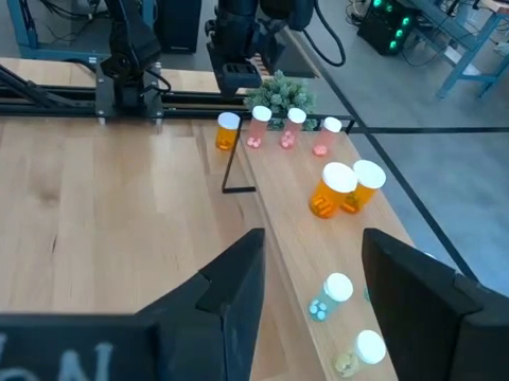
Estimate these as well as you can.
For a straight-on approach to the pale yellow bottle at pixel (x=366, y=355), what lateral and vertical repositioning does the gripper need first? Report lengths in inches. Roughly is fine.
right by 3 and down by 7
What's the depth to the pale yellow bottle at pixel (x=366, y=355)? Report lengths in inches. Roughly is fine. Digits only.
12
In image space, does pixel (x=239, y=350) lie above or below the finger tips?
below
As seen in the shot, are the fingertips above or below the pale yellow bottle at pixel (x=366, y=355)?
above
